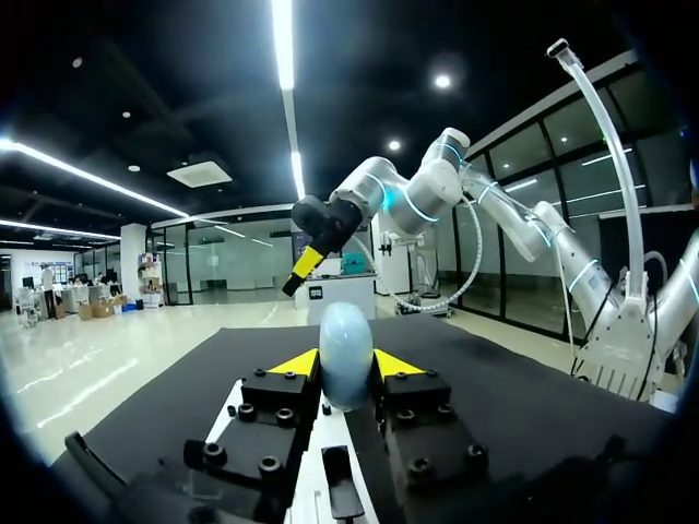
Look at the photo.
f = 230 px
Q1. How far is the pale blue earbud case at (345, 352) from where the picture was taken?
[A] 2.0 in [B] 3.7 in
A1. [B]

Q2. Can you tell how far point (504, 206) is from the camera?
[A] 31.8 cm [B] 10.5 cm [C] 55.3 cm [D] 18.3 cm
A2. [C]

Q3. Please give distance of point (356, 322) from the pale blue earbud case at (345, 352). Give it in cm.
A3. 1.5 cm

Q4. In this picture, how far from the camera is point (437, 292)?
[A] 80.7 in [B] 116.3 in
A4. [B]

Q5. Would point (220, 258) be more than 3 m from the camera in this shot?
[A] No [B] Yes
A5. [B]

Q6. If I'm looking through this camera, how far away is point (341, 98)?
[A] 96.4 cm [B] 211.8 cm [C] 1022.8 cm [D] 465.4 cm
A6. [B]

